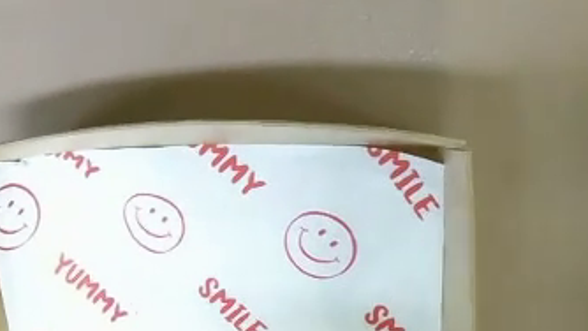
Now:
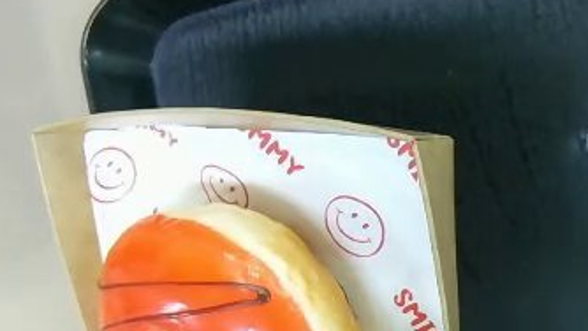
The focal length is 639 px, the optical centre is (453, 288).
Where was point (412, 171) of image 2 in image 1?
moved
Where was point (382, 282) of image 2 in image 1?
moved
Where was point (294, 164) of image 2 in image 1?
moved
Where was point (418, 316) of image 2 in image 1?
moved
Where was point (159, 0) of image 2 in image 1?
out of view
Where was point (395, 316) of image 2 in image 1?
moved
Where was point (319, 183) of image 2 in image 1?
moved
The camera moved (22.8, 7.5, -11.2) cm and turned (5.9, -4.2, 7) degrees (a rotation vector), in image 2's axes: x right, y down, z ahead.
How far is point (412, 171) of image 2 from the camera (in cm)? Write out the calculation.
Match in image 1: it moved, so can't triangulate
Depth ≈ 13.4 cm
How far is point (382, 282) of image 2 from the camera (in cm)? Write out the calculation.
Match in image 1: it moved, so can't triangulate
Depth ≈ 14.8 cm
